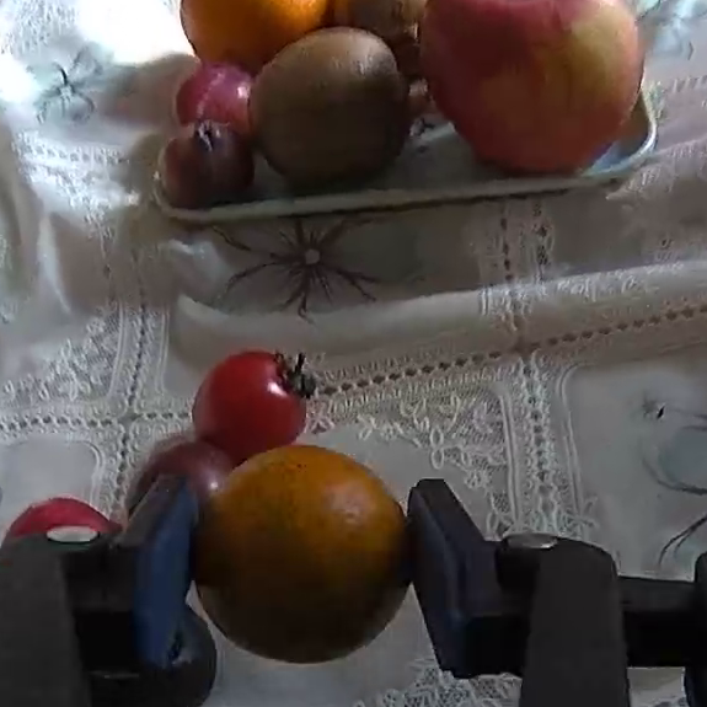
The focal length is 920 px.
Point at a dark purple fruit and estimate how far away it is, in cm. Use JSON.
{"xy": [208, 165], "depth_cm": 32.6}
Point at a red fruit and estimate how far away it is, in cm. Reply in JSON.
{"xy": [248, 403], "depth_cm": 26.8}
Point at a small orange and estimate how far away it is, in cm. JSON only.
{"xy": [303, 547], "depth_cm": 11.5}
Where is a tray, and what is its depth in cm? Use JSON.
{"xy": [433, 171], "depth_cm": 33.0}
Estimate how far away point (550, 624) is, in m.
0.074
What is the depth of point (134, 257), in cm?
33.8
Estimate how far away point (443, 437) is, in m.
0.266
